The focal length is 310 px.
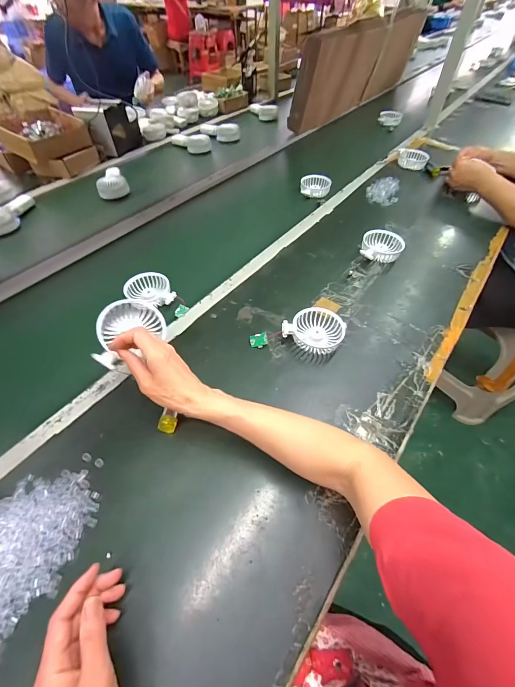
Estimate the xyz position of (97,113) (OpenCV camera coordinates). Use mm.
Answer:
(-510, -731, 978)

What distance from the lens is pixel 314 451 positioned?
346mm

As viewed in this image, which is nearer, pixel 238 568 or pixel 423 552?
pixel 423 552

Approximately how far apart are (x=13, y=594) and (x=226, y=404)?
29.0 centimetres

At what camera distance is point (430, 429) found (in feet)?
3.828

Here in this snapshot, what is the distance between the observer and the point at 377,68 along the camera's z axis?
1.333 m

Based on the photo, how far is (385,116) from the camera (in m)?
1.239

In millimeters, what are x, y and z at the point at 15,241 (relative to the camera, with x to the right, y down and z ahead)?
(-679, -285, 861)

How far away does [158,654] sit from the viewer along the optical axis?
0.306m

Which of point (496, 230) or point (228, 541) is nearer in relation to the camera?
point (228, 541)

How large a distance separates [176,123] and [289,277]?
1059 mm

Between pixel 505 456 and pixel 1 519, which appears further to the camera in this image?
pixel 505 456

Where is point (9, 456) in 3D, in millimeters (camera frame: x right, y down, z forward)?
(-342, 155, 423)

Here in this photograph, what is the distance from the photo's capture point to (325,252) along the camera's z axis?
2.296ft

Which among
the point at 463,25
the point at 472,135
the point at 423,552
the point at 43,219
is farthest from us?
the point at 472,135

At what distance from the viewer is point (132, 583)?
0.337 m

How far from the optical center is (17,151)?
0.984 m

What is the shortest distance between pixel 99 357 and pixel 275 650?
1.268 feet

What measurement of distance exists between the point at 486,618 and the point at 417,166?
3.747ft

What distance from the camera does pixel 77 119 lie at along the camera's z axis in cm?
99.5

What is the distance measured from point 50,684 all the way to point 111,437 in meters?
0.238

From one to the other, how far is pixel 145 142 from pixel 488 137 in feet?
5.224

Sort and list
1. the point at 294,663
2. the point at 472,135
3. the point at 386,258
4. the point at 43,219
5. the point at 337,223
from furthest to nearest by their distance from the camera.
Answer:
the point at 472,135 > the point at 43,219 > the point at 337,223 > the point at 386,258 > the point at 294,663
